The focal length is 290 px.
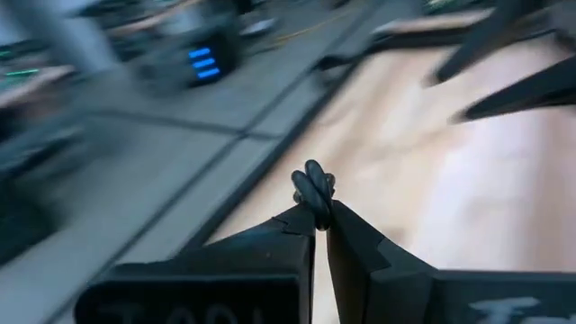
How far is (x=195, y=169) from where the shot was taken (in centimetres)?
216.6

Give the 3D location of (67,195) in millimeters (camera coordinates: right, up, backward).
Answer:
(-1884, -259, -2437)

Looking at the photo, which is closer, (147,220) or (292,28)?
(147,220)

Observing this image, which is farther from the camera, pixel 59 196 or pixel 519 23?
pixel 59 196

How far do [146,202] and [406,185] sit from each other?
6.692 feet

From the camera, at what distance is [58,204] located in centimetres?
236.6

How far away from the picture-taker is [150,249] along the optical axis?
5.467 feet

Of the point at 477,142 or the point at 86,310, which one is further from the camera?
the point at 477,142

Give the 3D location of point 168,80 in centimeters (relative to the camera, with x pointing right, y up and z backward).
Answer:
(-142.3, 98.4, -337.8)

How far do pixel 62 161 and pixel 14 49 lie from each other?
1.037 m

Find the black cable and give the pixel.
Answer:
(314, 185)

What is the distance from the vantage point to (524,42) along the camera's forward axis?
54.2 centimetres

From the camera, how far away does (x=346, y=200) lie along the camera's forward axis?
15.04 inches

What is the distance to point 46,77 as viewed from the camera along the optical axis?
6.989ft

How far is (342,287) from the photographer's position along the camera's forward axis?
7.5 centimetres

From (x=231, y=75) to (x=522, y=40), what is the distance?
10.850 ft

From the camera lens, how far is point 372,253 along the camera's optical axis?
0.216ft

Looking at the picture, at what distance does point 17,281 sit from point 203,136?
1.543 meters
